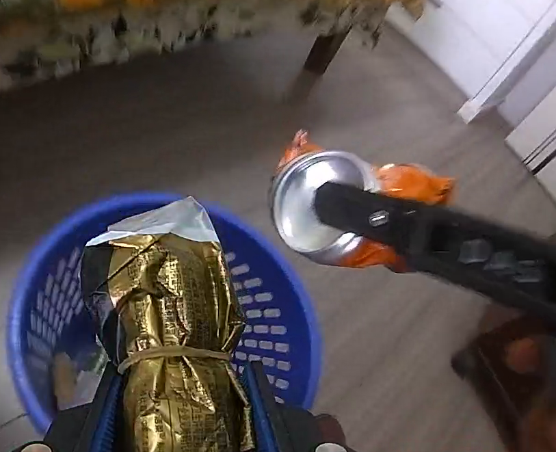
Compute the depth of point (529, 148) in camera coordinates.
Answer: 1609 millimetres from the camera.
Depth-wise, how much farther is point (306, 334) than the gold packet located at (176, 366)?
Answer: Around 264 millimetres, I think.
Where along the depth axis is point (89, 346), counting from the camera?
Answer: About 448 millimetres from the camera.
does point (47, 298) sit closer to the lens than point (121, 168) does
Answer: yep
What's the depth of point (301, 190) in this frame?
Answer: About 177 millimetres from the camera.
